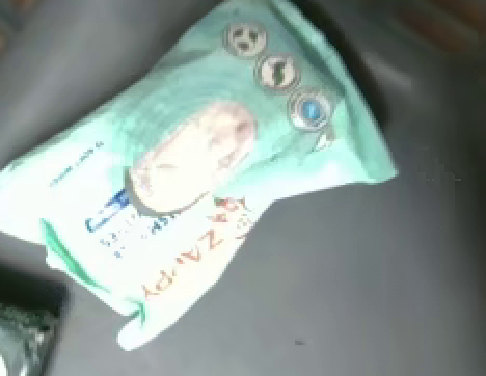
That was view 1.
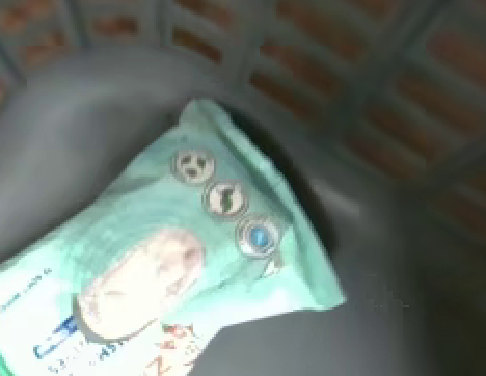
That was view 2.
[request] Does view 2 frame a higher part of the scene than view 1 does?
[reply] yes
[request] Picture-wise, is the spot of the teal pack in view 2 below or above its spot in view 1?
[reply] below
